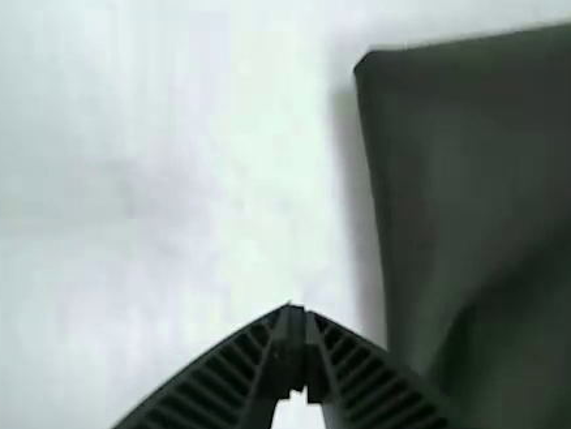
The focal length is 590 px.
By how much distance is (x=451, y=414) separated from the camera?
92 millimetres

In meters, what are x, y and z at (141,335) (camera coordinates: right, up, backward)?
(-0.046, -0.039, -0.194)

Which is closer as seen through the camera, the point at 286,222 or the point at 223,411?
the point at 223,411

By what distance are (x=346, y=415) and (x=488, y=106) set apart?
0.11 m

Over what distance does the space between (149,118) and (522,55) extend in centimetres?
11.1

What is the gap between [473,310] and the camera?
0.572 ft

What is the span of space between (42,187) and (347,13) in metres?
0.11

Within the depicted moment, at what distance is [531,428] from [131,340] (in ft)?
0.42

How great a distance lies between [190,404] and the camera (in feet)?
0.32

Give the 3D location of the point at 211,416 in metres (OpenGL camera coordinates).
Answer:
(-0.012, -0.033, -0.095)

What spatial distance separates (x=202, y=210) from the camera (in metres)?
0.19

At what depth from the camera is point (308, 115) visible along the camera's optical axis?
177 mm

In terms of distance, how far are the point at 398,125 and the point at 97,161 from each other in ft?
0.31

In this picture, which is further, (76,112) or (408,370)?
(76,112)

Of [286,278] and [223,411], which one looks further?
[286,278]

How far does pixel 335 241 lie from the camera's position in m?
0.18

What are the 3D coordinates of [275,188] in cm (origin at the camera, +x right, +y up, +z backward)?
(-0.3, 0.8, -18.1)

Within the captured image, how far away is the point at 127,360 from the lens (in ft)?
0.64

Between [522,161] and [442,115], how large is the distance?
0.03 meters

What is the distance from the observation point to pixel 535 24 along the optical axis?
0.541 feet

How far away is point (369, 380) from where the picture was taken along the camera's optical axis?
103 mm
